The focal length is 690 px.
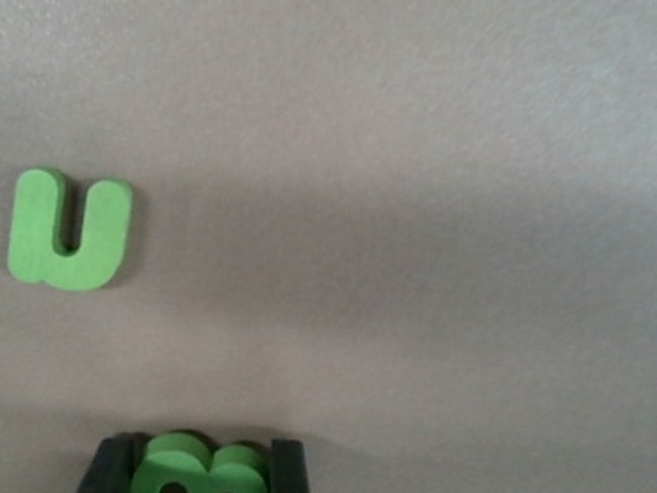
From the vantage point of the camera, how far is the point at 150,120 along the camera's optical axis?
143 millimetres

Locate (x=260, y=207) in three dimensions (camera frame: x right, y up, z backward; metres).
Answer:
(-0.015, 0.009, -0.150)

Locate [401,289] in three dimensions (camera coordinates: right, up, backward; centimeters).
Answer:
(1.6, -1.0, -15.8)

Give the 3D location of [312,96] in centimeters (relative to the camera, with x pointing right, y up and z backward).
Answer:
(-0.4, 3.2, -14.7)

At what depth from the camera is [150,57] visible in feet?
0.46

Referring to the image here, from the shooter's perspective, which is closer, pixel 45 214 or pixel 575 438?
pixel 45 214

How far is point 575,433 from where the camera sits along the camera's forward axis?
0.562ft

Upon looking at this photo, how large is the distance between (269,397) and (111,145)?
0.221 ft

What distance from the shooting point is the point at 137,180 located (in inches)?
5.73

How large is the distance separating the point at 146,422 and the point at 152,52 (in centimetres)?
8.3

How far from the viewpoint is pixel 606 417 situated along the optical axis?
17.1 centimetres

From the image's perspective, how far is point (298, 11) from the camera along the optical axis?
0.14m

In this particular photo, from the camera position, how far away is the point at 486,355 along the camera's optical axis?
164 mm

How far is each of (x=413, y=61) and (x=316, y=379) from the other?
0.242 feet

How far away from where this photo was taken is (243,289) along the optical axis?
0.15 metres

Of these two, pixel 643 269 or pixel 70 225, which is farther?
pixel 643 269

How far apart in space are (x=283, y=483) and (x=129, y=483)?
0.118 ft

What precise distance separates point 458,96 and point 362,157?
24mm

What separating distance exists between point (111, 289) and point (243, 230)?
0.03 metres

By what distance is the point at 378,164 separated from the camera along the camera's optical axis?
15.2 cm
